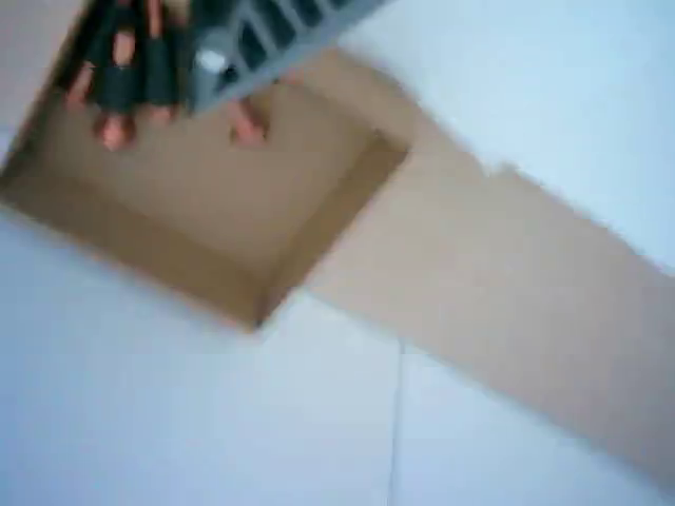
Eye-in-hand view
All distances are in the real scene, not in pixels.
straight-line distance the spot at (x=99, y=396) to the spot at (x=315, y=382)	7.8 in
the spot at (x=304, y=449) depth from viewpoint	16.5 in
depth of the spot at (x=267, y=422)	17.1 in
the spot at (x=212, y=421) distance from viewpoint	17.0 in
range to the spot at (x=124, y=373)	17.9 in
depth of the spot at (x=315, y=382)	18.4 in
